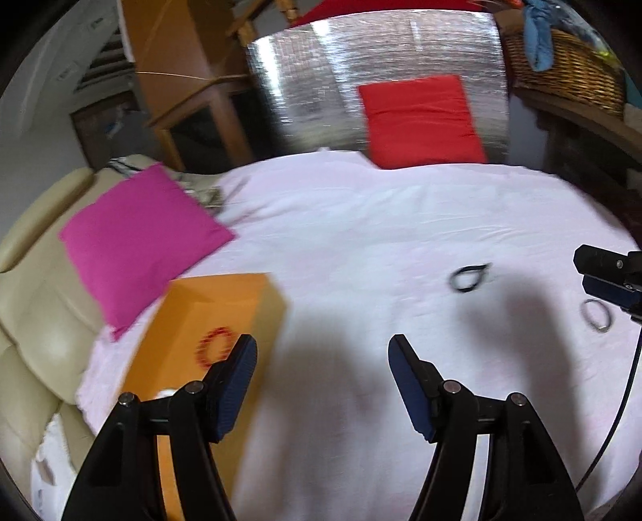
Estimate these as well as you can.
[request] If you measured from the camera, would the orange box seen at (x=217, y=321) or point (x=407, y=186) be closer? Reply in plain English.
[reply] Of the orange box seen at (x=217, y=321) and point (x=407, y=186), the camera is closer to the orange box seen at (x=217, y=321).
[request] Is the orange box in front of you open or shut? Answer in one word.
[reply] Open
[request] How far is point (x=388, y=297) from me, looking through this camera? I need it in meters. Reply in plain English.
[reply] The camera is separated from point (x=388, y=297) by 0.301 metres.
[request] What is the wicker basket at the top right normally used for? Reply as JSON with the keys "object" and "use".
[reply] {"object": "wicker basket", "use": "holding and storing household items"}
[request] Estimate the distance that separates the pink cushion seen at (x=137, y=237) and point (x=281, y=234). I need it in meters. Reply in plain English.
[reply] The segment joining the pink cushion seen at (x=137, y=237) and point (x=281, y=234) has a length of 0.333 metres.
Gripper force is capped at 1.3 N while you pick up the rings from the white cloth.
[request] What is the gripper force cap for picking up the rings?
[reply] 1.3 N
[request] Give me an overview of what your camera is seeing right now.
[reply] A surface covered with a white cloth fills the middle of the view, with an orange box and a few small rings lying on it. Around it are a cream sofa, a bright pink cushion, a red cushion against a shiny silver panel, and a wicker basket. Black gripper fingers reach in from the bottom edge.
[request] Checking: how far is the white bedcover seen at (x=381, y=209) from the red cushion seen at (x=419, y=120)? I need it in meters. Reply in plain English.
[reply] Taking depth into account, the white bedcover seen at (x=381, y=209) and the red cushion seen at (x=419, y=120) are 0.469 metres apart.
